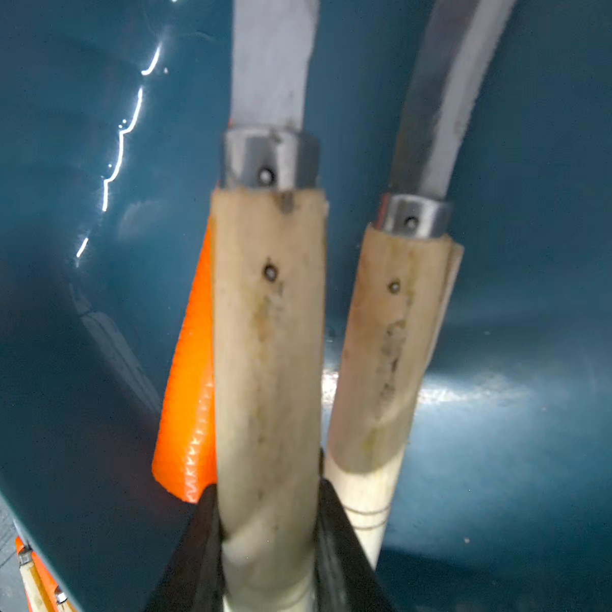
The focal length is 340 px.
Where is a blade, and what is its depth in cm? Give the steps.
Position in the image: (465, 26)
Edge pixels: (411, 81), (474, 103)
Size in the image = √((474 − 411)² + (103 − 81)²) = 67 px
True size ≈ 1.4 cm
Depth = focal length × true size / size in the image = 340 × 1.4 / 67 = 7.1 cm
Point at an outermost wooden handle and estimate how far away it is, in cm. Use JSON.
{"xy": [407, 269], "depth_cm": 8.0}
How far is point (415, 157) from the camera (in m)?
0.079
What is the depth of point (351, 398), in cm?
9.6
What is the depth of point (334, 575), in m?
0.064
